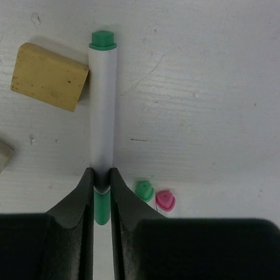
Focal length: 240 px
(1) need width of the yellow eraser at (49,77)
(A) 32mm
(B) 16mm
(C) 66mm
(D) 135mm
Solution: (A)
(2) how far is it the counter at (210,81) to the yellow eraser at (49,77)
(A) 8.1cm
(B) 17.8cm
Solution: (A)
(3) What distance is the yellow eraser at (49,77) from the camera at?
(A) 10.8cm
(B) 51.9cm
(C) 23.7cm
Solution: (A)
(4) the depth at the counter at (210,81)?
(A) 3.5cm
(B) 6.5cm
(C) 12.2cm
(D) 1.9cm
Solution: (C)
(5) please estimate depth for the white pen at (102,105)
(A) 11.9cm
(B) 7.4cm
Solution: (A)
